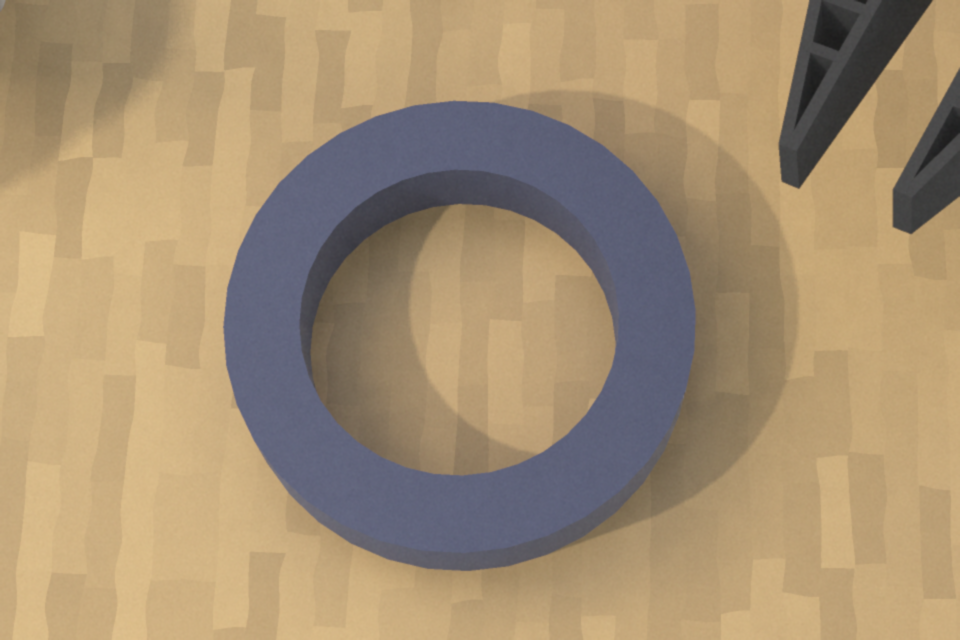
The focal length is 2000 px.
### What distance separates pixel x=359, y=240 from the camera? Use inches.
around 19.9 inches

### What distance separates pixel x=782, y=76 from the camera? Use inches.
around 20.4 inches

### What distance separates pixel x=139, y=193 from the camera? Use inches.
around 20.2 inches

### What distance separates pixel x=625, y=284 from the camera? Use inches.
around 18.8 inches

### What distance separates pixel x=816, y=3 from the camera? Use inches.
around 15.1 inches

